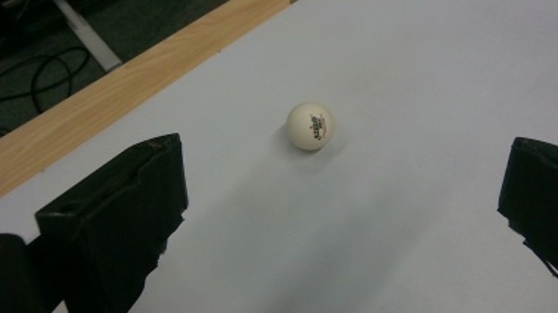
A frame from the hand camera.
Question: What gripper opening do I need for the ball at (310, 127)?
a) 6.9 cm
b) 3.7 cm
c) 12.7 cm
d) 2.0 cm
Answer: b

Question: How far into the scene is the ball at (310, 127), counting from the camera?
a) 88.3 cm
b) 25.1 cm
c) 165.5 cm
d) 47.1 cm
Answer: b

